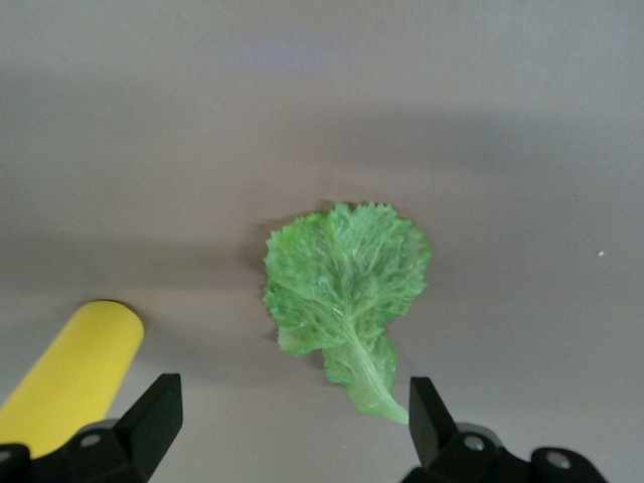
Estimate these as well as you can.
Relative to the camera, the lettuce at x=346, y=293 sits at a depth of 25.8 cm.
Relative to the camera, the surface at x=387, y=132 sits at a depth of 23.5 cm.
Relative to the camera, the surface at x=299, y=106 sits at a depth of 22.3 cm.
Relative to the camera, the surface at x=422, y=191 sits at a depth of 25.4 cm.
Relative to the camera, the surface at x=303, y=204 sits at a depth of 25.0 cm.
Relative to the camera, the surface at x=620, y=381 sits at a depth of 35.6 cm.
